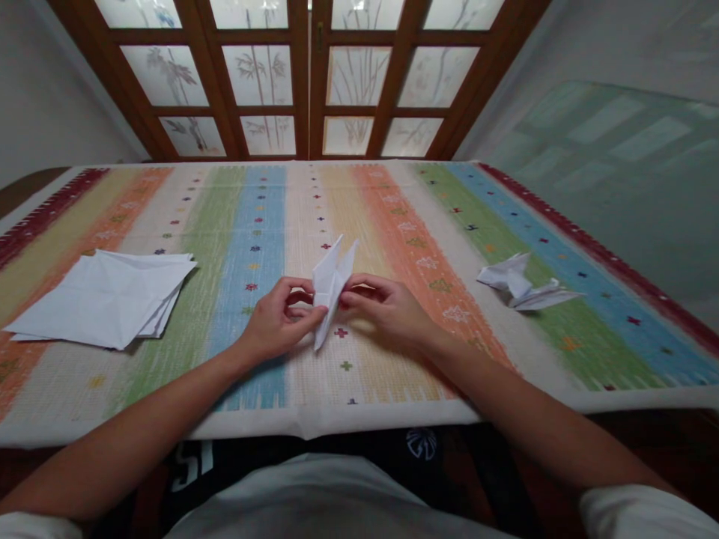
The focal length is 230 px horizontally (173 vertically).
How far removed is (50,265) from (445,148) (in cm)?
259.9

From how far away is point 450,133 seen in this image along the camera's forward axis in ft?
6.71

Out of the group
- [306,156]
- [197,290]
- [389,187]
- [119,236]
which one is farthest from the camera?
[306,156]

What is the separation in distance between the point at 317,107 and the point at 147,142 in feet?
4.58

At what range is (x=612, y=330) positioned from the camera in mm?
481

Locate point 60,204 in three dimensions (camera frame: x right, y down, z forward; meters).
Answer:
(-0.759, -0.222, 0.445)

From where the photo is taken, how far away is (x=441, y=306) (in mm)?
439

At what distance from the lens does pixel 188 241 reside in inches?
16.99

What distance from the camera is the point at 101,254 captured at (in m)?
0.35

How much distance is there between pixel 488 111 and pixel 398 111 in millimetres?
585

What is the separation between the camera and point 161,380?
26.4cm

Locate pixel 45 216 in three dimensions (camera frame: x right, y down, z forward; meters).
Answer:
(-0.758, -0.173, 0.414)

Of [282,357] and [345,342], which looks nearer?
[282,357]

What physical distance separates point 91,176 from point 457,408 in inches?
44.04

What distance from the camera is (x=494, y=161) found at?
2.08 metres

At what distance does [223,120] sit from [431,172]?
1.79 metres

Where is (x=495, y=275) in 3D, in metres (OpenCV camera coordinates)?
(0.232, 0.015, 0.478)

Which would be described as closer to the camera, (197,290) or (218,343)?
(218,343)

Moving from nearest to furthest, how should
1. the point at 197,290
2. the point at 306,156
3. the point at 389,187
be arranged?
1. the point at 197,290
2. the point at 389,187
3. the point at 306,156

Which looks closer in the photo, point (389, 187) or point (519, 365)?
point (519, 365)

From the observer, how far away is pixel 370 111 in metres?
1.80

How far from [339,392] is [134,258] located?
0.47 metres

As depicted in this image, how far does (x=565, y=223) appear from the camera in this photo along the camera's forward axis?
0.69 metres
